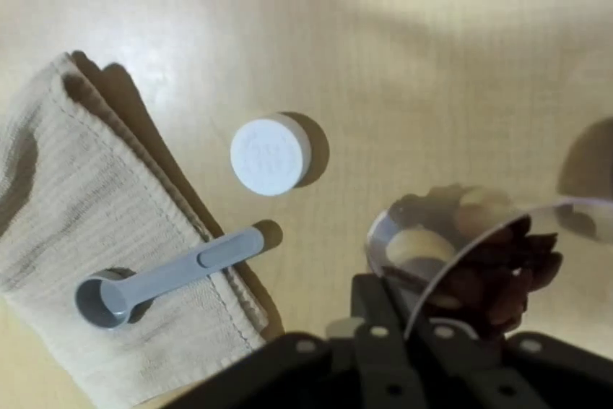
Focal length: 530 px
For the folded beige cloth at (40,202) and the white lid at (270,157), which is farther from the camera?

The folded beige cloth is further away.

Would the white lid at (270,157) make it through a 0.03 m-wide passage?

No.

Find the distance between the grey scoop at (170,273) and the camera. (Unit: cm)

34.3 cm from the camera.

